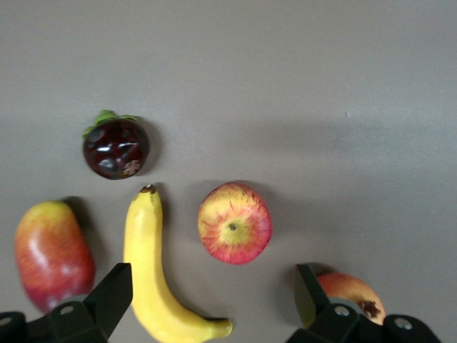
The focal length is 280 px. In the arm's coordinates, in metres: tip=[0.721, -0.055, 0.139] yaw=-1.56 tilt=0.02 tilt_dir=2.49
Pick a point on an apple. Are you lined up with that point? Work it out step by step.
Apple: at (235, 228)
Going straight down, the gripper lands at: (220, 236)
Error right in the picture ≈ 0.014 m
Error up in the picture ≈ 0.007 m
Picture right, in the arm's axes = (cos(yaw), sin(yaw)) = (cos(-1.56), sin(-1.56)) = (0.011, -1.000)
Picture up, in the arm's axes = (-sin(yaw), cos(yaw)) = (1.000, 0.011)
Move = error right × picture right + error up × picture up = 0.014 × (0.011, -1.000) + 0.007 × (1.000, 0.011) = (0.007, -0.014) m
New position = tip + move = (0.721, -0.055) + (0.007, -0.014) = (0.728, -0.069) m
Length of the move = √(0.007² + (-0.014)²) = 0.016 m
Lined up (within 0.02 m)? 0.016 < 0.02, so yes
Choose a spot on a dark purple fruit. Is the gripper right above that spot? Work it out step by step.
Dark purple fruit: at (116, 143)
Going straight down, the gripper lands at: (220, 236)
Error right in the picture ≈ -0.091 m
Error up in the picture ≈ 0.084 m
Picture right, in the arm's axes = (cos(yaw), sin(yaw)) = (cos(-1.56), sin(-1.56)) = (0.011, -1.000)
Picture up, in the arm's axes = (-sin(yaw), cos(yaw)) = (1.000, 0.011)
Move = error right × picture right + error up × picture up = -0.091 × (0.011, -1.000) + 0.084 × (1.000, 0.011) = (0.083, 0.092) m
New position = tip + move = (0.721, -0.055) + (0.083, 0.092) = (0.804, 0.037) m
Length of the move = √(0.083² + 0.092²) = 0.124 m
Lined up (within 0.02 m)? 0.124 ≥ 0.02, so no
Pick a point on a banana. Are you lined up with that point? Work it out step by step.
Banana: at (168, 321)
Going straight down, the gripper lands at: (220, 236)
Error right in the picture ≈ -0.058 m
Error up in the picture ≈ -0.104 m
Picture right, in the arm's axes = (cos(yaw), sin(yaw)) = (cos(-1.56), sin(-1.56)) = (0.011, -1.000)
Picture up, in the arm's axes = (-sin(yaw), cos(yaw)) = (1.000, 0.011)
Move = error right × picture right + error up × picture up = -0.058 × (0.011, -1.000) + (-0.104) × (1.000, 0.011) = (-0.105, 0.057) m
New position = tip + move = (0.721, -0.055) + (-0.105, 0.057) = (0.616, 0.002) m
Length of the move = √((-0.105)² + 0.057²) = 0.119 m
Lined up (within 0.02 m)? 0.119 ≥ 0.02, so no
